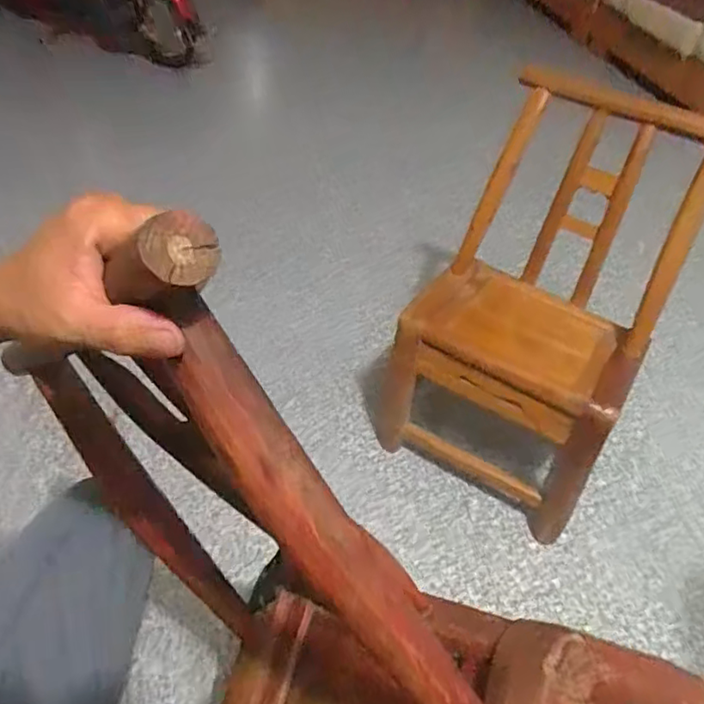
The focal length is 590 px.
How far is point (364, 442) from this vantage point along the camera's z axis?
1137mm

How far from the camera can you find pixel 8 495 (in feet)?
3.321

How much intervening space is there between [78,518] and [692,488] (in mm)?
1068

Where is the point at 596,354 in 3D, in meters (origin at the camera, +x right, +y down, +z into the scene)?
(0.400, 0.004, 0.958)

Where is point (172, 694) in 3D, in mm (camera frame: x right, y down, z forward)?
(-239, 456, 816)

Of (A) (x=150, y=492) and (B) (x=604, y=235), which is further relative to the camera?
(B) (x=604, y=235)

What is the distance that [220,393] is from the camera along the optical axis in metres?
0.280

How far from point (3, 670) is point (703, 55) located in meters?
2.824

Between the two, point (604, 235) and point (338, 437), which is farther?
point (338, 437)

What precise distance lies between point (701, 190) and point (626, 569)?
0.627 metres

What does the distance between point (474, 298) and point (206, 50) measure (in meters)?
0.605

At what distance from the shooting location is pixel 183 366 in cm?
27.5

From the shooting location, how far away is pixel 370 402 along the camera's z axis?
118.8 cm

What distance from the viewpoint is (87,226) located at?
0.270 metres

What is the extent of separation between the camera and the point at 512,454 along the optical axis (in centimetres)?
110.5

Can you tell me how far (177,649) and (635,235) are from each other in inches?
55.95

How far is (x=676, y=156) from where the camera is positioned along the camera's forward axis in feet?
4.637

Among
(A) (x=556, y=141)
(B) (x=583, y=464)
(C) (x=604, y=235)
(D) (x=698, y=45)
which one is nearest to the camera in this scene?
(B) (x=583, y=464)

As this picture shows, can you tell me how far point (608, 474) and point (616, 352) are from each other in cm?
28.1

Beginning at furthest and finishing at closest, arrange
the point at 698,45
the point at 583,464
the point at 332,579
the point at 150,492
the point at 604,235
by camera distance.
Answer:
1. the point at 698,45
2. the point at 604,235
3. the point at 583,464
4. the point at 150,492
5. the point at 332,579

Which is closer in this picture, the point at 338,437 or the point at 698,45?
the point at 338,437

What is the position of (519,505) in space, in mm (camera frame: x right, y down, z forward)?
(300, 273, 1060)

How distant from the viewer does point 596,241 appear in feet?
3.227
